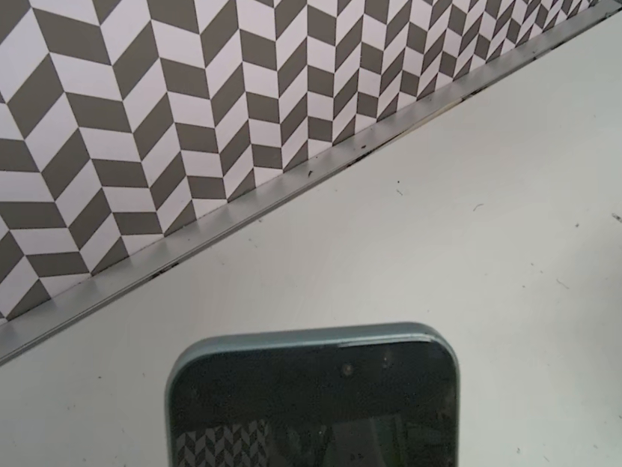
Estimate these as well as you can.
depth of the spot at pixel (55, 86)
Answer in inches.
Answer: 9.4 inches
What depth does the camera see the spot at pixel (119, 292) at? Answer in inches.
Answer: 12.4 inches
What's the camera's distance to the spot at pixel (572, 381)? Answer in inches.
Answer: 11.4 inches
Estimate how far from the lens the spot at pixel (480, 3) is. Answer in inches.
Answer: 17.0 inches
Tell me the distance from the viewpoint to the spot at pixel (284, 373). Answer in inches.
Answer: 5.2 inches
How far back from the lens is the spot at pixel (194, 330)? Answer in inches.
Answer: 11.6 inches
